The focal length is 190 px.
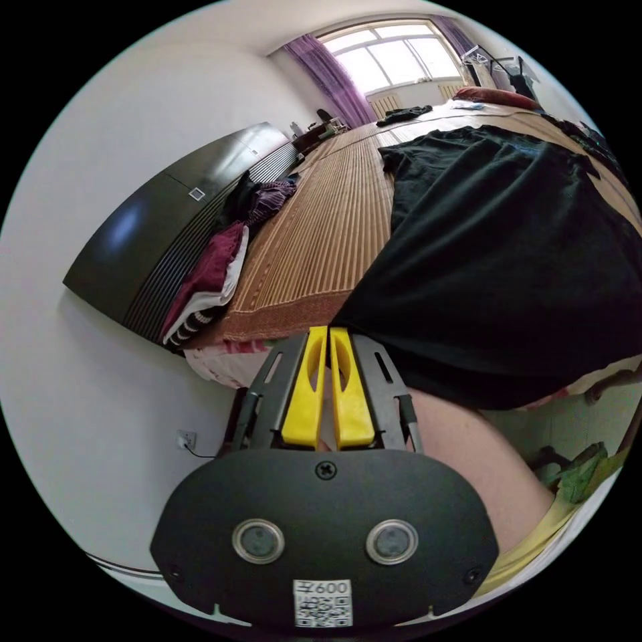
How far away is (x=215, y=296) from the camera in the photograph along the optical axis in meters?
0.394

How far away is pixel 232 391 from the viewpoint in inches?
42.63

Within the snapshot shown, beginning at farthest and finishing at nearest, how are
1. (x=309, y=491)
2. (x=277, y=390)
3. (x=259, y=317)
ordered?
(x=259, y=317) → (x=277, y=390) → (x=309, y=491)

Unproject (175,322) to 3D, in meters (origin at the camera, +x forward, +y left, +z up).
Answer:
(0.462, 0.444, 0.015)

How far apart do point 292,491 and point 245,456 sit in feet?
0.061

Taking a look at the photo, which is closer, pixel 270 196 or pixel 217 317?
pixel 217 317

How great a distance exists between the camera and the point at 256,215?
644mm

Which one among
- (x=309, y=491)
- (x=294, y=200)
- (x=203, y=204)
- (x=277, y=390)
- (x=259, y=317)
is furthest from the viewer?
(x=203, y=204)

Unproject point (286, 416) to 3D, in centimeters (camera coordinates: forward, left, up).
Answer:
(6.9, 1.5, -3.6)

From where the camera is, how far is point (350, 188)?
0.423 m

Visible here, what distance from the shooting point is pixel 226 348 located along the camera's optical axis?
0.387m

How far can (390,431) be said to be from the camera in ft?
0.200

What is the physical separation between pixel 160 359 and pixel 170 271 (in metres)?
0.413

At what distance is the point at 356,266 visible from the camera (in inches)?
10.38

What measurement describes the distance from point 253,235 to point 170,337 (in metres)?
0.480

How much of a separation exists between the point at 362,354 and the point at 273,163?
6.061ft

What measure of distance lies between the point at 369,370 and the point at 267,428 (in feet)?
0.172

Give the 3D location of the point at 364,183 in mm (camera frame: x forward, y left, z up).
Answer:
(408, -107, 379)

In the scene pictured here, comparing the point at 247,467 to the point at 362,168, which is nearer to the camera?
the point at 247,467

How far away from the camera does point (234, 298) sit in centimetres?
43.8

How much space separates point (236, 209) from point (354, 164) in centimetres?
52.2

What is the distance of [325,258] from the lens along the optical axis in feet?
1.015

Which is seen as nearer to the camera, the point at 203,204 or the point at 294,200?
the point at 294,200
